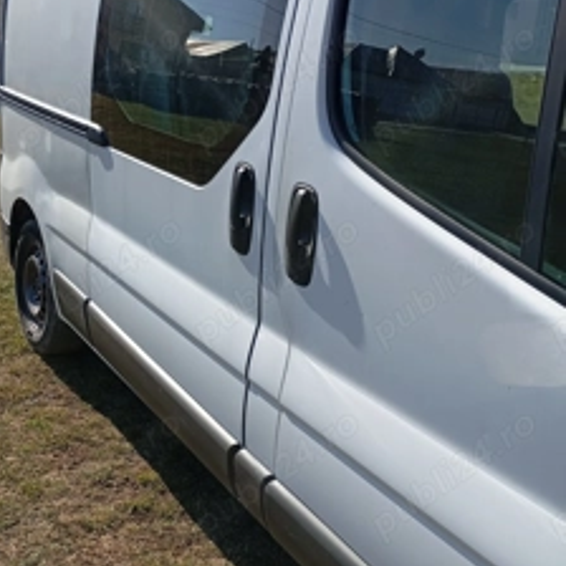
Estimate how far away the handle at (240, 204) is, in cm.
176.9
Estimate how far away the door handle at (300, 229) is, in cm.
157.5
